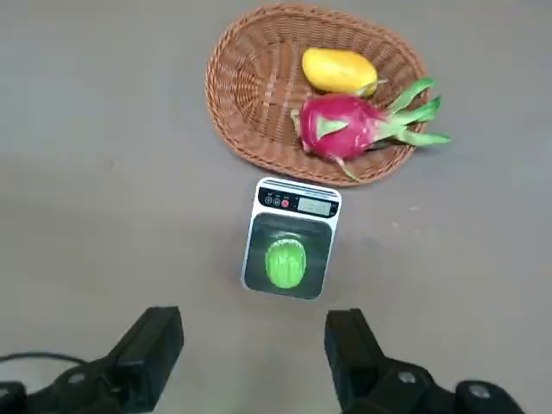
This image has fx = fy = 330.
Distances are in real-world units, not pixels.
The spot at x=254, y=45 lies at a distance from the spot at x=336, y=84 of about 150mm.
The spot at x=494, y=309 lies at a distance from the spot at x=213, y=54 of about 662mm.
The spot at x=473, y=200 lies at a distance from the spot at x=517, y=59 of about 241mm.
